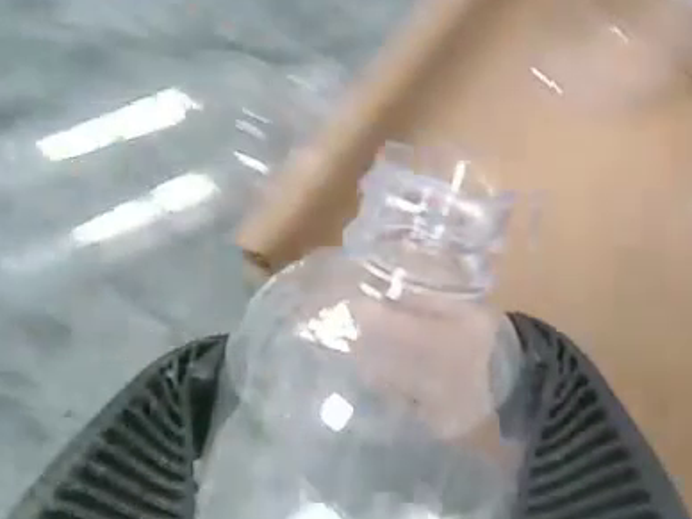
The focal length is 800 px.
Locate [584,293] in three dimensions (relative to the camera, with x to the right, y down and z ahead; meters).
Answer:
(0.082, 0.012, 0.273)

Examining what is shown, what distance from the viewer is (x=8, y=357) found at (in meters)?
0.24

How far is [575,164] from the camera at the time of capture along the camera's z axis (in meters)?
0.28

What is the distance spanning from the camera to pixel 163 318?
247mm

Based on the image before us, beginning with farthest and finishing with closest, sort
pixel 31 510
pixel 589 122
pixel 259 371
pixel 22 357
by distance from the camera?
pixel 589 122 > pixel 22 357 > pixel 259 371 > pixel 31 510

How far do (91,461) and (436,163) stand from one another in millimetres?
196

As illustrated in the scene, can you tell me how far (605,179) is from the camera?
0.28 m

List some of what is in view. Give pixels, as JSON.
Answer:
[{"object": "clear uncapped bottle", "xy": [420, 220]}]

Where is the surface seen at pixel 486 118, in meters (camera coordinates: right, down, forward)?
(0.049, -0.050, 0.279)

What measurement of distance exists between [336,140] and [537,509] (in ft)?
0.56

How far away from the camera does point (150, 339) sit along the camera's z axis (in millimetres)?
246

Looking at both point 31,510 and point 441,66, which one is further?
point 441,66

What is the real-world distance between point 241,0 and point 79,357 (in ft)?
0.41

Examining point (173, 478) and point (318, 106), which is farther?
point (318, 106)

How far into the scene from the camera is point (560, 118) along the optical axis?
0.28m

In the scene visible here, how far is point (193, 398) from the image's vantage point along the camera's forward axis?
0.372 feet

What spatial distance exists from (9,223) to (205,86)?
2.81 inches

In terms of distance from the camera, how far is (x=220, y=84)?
0.26 meters
